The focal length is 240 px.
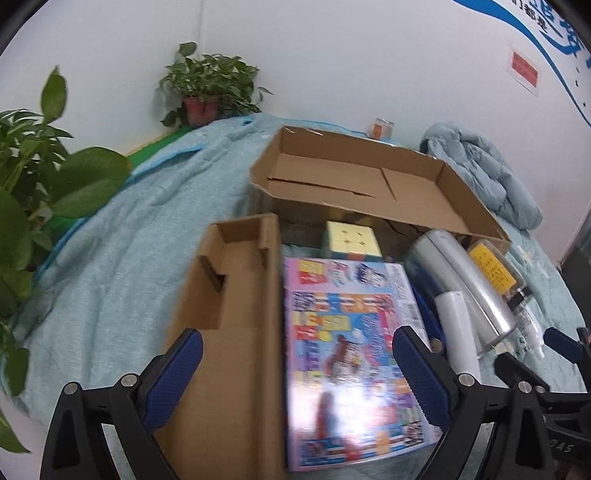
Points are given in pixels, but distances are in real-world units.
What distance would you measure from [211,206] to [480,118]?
56.29 inches

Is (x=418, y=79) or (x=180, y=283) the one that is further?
(x=418, y=79)

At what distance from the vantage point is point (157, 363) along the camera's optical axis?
72 millimetres

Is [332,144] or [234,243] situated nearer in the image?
[234,243]

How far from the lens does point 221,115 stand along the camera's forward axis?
1001mm

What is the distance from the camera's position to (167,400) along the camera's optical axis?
0.211ft

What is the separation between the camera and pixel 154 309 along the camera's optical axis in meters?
0.250

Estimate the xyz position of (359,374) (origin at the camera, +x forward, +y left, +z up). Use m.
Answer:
(0.169, -0.052, -0.109)

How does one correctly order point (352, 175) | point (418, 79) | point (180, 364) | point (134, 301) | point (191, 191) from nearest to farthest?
point (180, 364), point (134, 301), point (191, 191), point (352, 175), point (418, 79)

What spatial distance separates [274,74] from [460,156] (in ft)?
2.912

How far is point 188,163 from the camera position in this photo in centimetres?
53.4

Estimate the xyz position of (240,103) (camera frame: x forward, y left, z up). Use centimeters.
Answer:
(94.3, 24.3, 62.2)

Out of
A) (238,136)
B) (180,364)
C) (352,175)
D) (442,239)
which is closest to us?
(180,364)

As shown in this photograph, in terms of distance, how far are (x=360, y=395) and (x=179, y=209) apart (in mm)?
422

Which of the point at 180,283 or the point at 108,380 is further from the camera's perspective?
the point at 180,283

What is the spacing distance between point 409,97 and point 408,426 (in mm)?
1285

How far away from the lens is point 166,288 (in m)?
0.278

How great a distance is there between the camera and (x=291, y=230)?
1.140ft

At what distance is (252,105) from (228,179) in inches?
27.02

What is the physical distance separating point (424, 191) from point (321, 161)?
0.302 metres

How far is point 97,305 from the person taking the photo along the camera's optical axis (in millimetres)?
232

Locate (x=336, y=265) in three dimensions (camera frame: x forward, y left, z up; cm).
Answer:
(25.7, -4.4, -2.7)

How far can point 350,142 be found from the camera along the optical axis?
0.621 m
